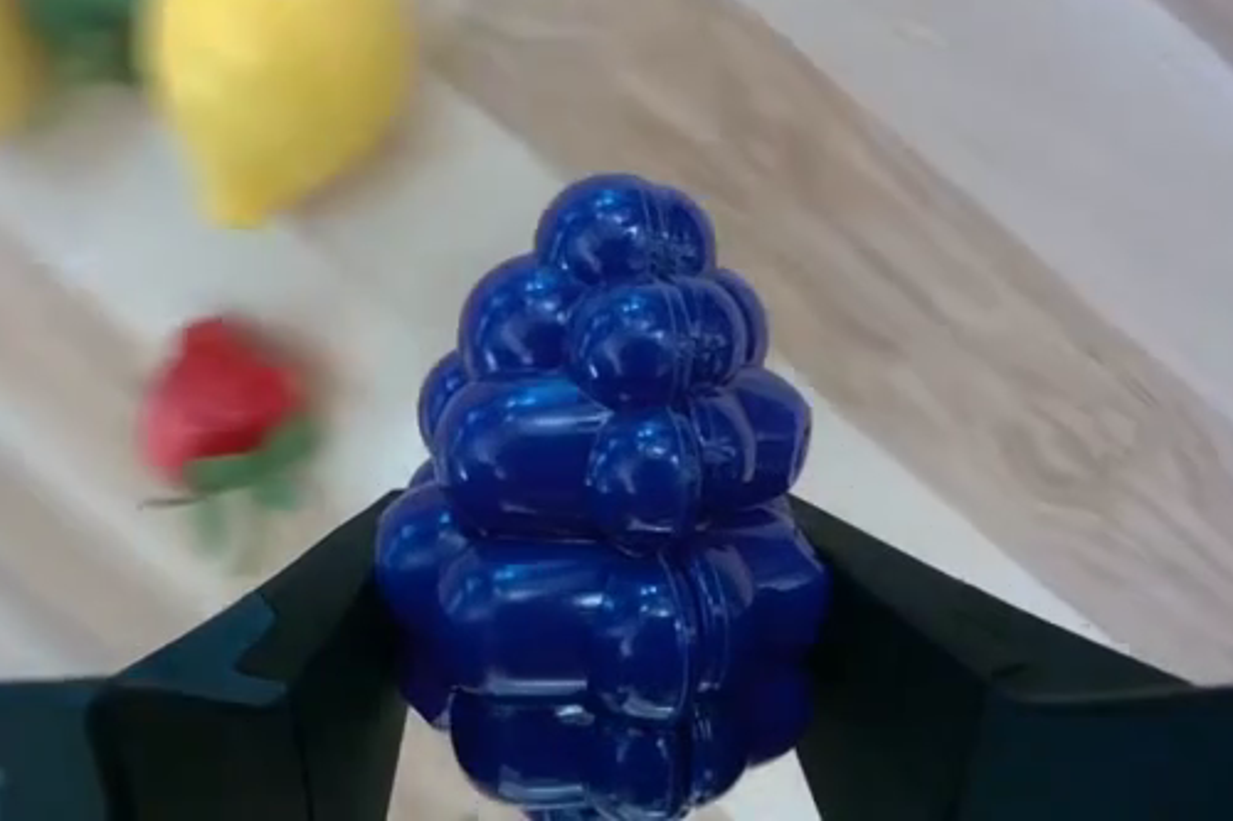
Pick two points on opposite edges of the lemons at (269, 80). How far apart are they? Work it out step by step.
Actual size ≈ 4.6 cm
Opposite edges: (146, 80), (413, 80)
Size in pixels = 413 − 146 = 267 px
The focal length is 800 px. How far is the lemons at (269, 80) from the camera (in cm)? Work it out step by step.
Depth = focal length × actual size ÷ size in pixels = 800 × 4.6 ÷ 267 = 13.8 cm
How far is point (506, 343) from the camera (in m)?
0.081
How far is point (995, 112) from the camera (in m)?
0.149
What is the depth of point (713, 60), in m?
0.153
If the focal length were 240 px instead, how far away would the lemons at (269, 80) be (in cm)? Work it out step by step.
Depth = focal length × actual size ÷ size in pixels = 240 × 4.6 ÷ 267 = 4.1 cm
